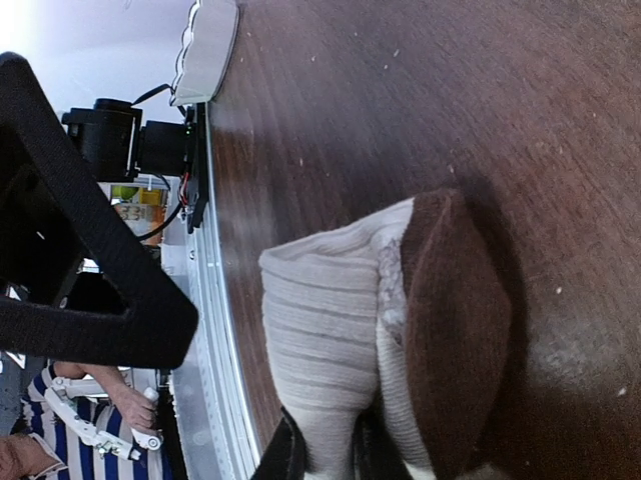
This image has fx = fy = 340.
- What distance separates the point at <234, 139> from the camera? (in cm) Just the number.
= 23.6
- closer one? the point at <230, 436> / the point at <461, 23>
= point at <461, 23>
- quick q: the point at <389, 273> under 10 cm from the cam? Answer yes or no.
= Yes
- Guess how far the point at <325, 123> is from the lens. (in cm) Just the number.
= 12.6
